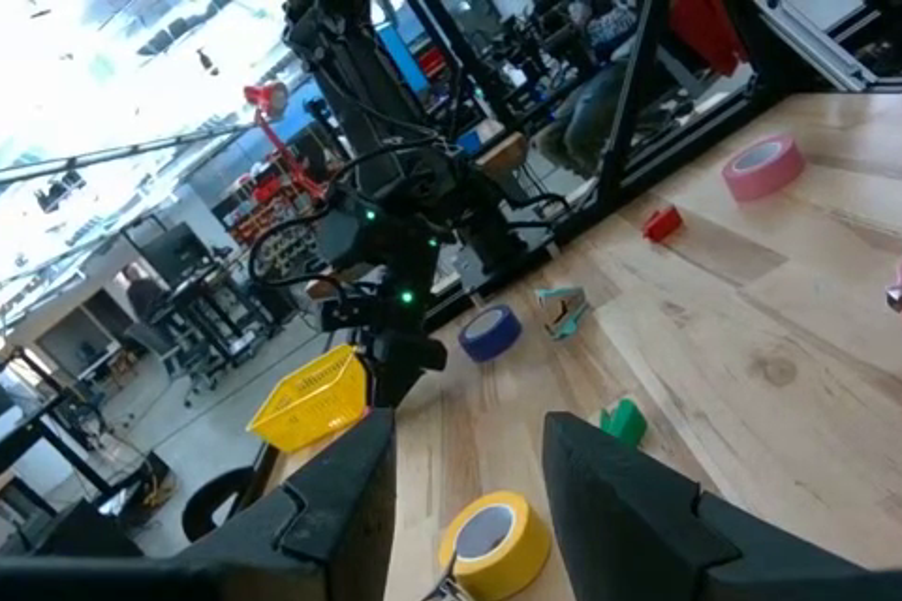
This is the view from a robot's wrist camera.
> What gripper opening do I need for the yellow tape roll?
5.6 centimetres
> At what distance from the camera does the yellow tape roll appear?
35.0 centimetres
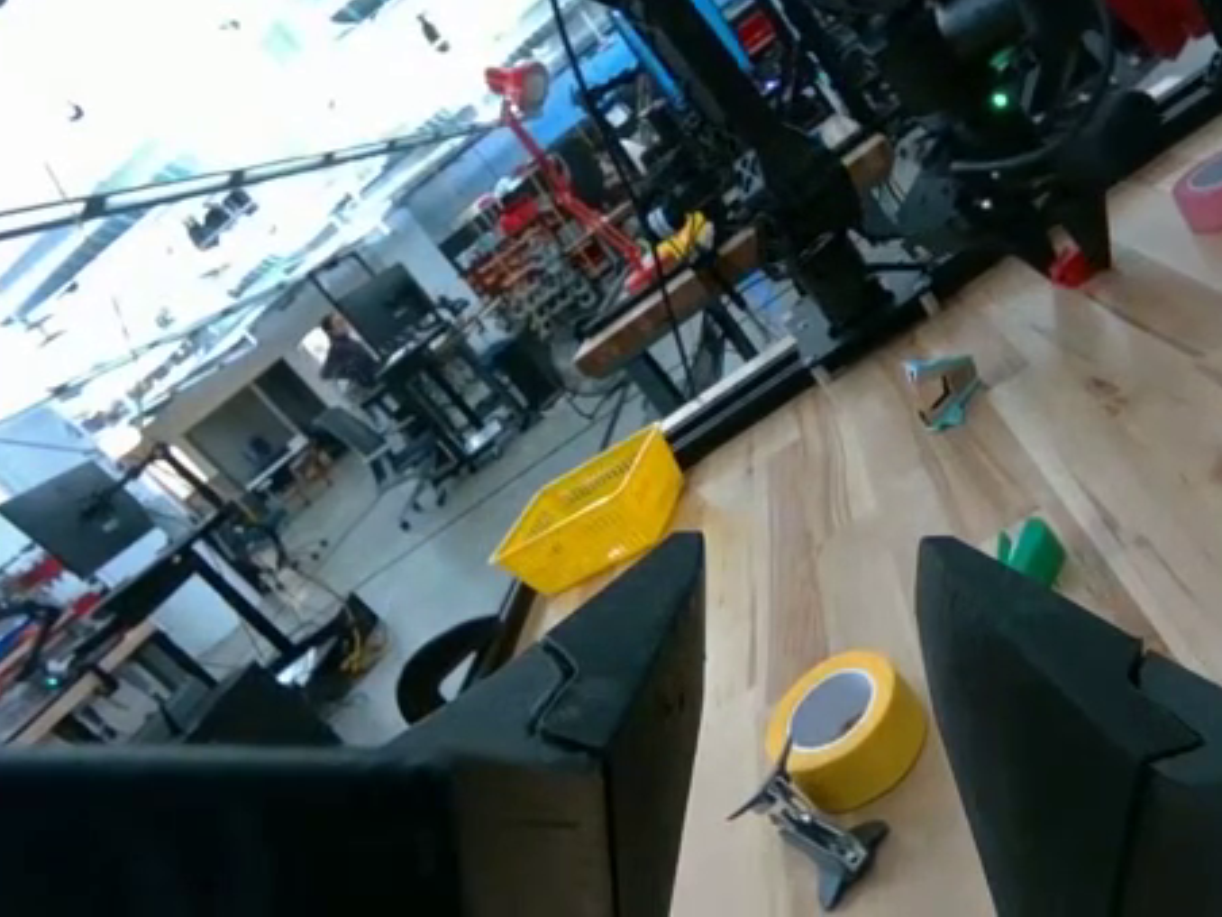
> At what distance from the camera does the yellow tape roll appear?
35.0 centimetres
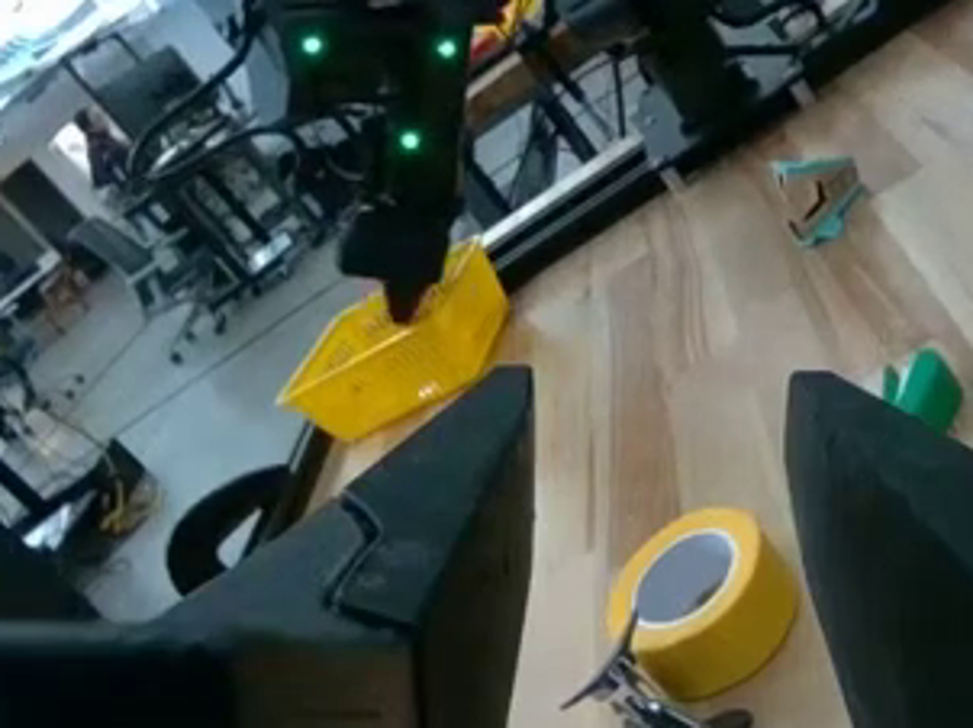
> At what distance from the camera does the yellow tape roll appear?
35.0 centimetres
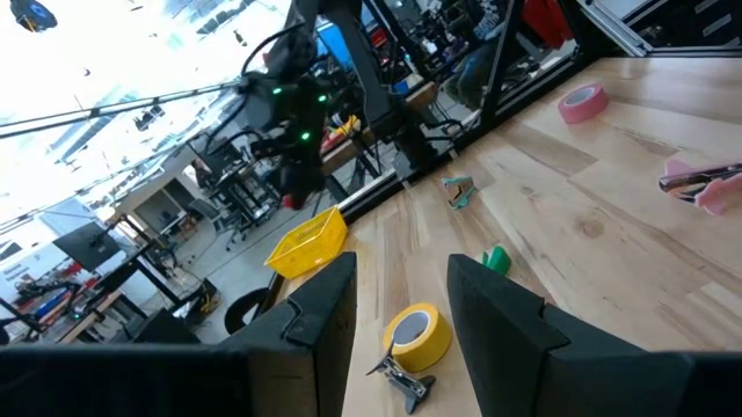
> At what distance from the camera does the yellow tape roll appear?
34.9 centimetres
